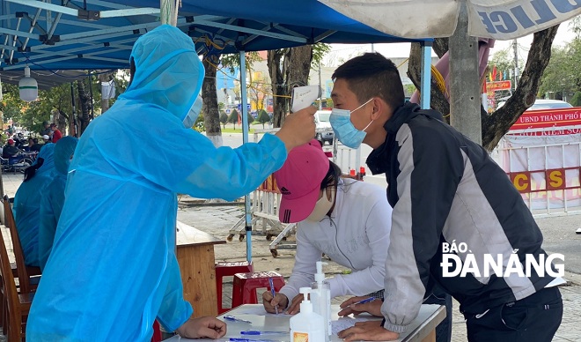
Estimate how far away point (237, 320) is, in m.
2.820
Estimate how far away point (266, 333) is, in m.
2.588
